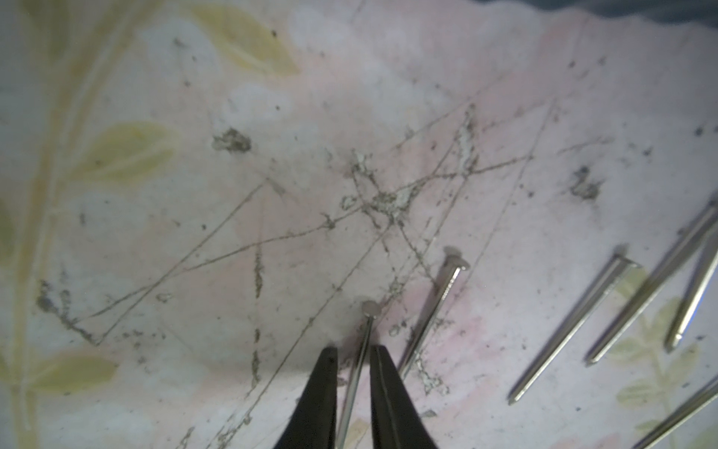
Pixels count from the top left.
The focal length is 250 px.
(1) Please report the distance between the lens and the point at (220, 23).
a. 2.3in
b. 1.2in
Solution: a
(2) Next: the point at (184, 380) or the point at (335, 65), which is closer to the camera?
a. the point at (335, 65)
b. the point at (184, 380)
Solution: a
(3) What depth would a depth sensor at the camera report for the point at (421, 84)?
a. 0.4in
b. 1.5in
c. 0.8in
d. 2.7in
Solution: d
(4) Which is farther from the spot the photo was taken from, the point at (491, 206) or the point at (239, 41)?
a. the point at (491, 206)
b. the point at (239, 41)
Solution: a
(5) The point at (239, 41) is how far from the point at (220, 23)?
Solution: 0.2in
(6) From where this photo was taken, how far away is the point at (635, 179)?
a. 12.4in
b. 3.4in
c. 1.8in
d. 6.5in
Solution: b
